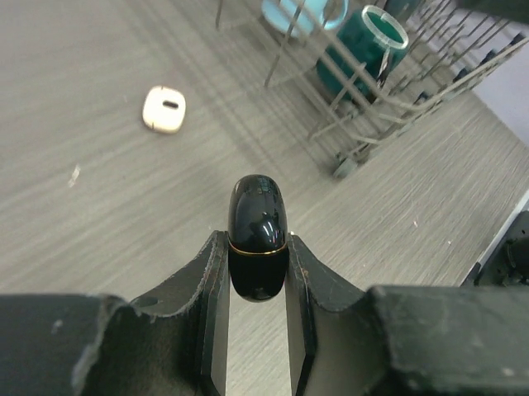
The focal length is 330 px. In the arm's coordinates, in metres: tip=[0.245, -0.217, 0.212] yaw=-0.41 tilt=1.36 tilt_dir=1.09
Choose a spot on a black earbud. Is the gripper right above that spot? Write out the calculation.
Black earbud: at (258, 256)
Going straight down, the gripper lands at: (257, 239)
Gap right in the picture ≈ -0.009 m
Gap up in the picture ≈ -0.017 m
Picture right, in the arm's axes = (cos(yaw), sin(yaw)) = (cos(-0.41), sin(-0.41)) = (0.917, -0.399)
Picture up, in the arm's axes = (-sin(yaw), cos(yaw)) = (0.399, 0.917)
Move = gap right · picture right + gap up · picture up = -0.009 · (0.917, -0.399) + (-0.017) · (0.399, 0.917) = (-0.015, -0.012) m
Goal = tip + move = (0.245, -0.217) + (-0.015, -0.012) = (0.230, -0.229) m
Length of the move = √((-0.015)² + (-0.012)²) = 0.019 m
Lined up (within 0.02 m)? 0.019 < 0.02, so yes
